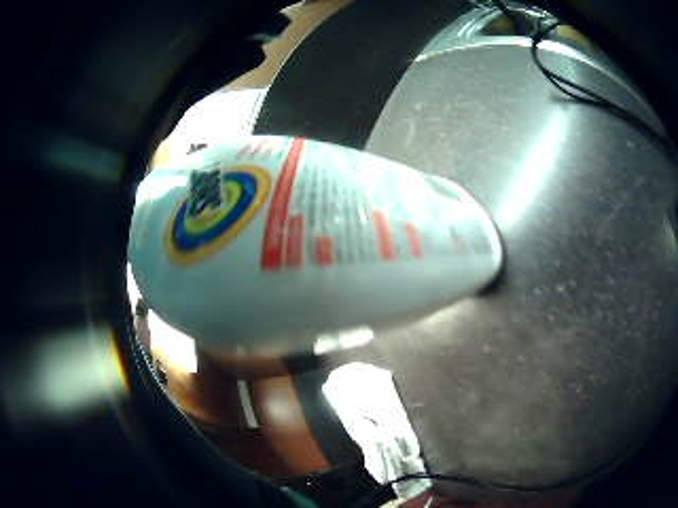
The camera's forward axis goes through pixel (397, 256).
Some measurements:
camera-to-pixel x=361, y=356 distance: 0.268 metres
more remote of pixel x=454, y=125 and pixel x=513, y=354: pixel x=454, y=125
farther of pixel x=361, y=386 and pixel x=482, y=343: pixel x=361, y=386
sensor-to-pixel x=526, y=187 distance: 0.095 metres
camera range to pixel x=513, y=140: 0.097 metres
